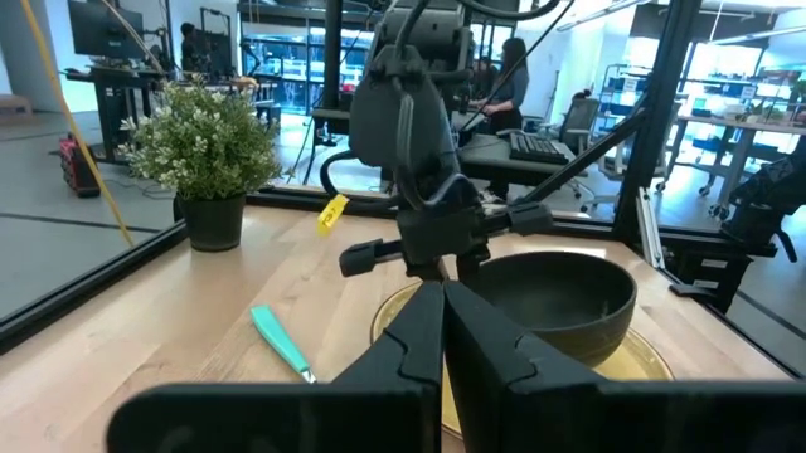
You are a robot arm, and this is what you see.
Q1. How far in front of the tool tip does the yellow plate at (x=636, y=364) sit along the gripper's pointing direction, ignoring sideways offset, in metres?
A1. 0.217 m

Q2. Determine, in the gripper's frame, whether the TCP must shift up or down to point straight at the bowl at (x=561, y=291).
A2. down

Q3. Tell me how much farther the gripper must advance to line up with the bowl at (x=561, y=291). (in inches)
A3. 10.8 in

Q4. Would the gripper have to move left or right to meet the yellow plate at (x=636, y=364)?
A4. right

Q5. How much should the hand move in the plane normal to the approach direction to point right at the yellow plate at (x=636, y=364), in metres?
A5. 0.204 m to the right, 0.191 m down

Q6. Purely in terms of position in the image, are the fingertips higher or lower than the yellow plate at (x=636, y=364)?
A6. higher

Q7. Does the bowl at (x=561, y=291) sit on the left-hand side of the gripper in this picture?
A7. no

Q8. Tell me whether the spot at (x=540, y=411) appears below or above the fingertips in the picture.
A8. below

